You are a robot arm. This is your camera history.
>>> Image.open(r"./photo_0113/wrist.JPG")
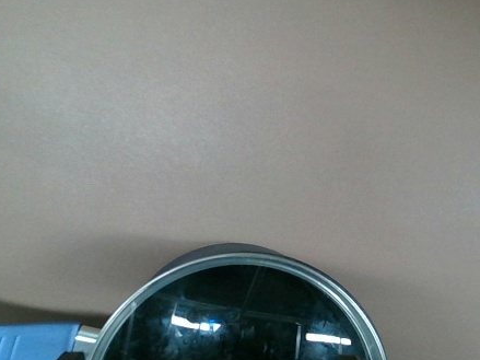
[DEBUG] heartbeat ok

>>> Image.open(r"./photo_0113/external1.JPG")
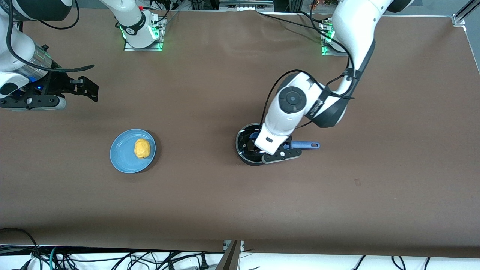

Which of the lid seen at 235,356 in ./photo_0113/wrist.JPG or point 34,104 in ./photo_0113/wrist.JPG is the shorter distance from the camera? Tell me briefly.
the lid seen at 235,356 in ./photo_0113/wrist.JPG
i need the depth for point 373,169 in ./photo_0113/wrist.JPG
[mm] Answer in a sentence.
Point 373,169 in ./photo_0113/wrist.JPG sits about 328 mm away.
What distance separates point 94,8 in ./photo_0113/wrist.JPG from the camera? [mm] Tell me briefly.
About 306 mm.
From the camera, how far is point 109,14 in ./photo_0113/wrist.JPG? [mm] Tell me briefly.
Roughly 307 mm from the viewpoint.
